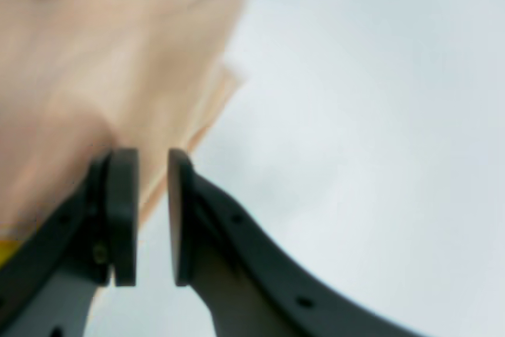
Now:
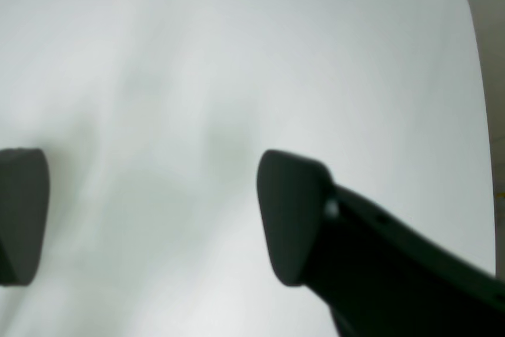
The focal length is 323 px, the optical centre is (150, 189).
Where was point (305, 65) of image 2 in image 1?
out of view
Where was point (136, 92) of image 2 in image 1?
[473, 188]
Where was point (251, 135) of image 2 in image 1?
out of view
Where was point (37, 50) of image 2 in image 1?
[379, 102]
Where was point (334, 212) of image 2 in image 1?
on the gripper
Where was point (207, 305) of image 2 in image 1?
out of view
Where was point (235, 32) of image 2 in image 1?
out of view
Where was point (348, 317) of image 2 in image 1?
on the gripper
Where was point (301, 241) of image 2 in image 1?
on the gripper
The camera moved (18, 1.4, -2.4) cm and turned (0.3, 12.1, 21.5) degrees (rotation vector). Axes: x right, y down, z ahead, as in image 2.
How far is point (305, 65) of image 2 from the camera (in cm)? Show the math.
In image 1: out of view, so can't triangulate
Estimated depth ≈ 35.7 cm
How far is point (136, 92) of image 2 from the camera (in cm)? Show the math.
In image 1: (473, 188)
Lens distortion: too large to triangulate
Estimated depth ≈ 29.9 cm
